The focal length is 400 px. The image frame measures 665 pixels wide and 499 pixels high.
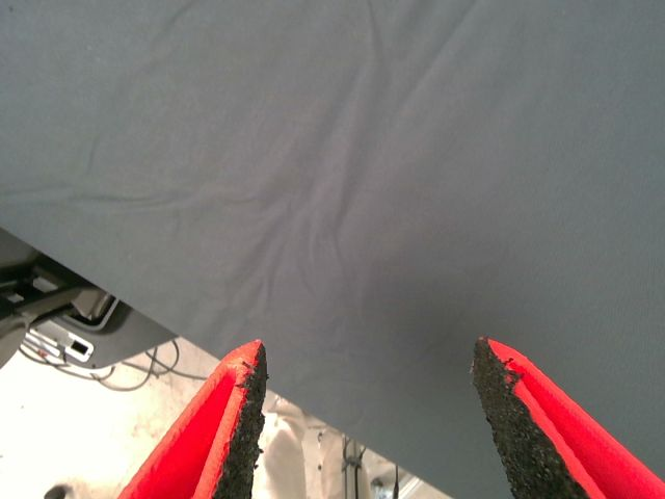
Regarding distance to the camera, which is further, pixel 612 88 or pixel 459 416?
pixel 459 416

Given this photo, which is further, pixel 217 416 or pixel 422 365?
pixel 422 365

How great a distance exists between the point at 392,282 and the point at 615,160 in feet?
0.62

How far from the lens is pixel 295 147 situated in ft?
0.95

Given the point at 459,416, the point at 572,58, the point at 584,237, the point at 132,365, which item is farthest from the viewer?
the point at 132,365

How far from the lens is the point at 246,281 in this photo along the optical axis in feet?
1.06

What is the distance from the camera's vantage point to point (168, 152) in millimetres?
292

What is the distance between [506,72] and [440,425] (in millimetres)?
298

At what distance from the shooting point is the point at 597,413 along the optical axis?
0.36 m

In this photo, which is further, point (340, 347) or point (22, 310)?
point (22, 310)

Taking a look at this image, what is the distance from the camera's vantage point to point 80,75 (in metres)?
0.28

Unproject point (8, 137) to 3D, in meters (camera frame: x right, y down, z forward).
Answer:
(-0.238, -0.087, 0.288)

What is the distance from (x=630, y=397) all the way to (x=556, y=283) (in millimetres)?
139

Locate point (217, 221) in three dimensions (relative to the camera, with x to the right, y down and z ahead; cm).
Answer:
(-9.1, -2.7, 30.9)

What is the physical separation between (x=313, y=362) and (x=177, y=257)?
0.14m

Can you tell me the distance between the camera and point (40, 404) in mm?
1429

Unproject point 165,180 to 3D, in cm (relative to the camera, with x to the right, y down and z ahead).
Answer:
(-12.7, -5.7, 29.8)

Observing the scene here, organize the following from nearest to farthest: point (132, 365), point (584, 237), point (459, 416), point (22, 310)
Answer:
point (584, 237) → point (459, 416) → point (22, 310) → point (132, 365)

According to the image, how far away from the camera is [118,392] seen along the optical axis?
1416mm

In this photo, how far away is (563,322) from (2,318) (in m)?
0.68

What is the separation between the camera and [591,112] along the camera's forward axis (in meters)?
0.28

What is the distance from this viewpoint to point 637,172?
0.29 m

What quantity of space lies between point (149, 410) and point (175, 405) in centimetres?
10.0
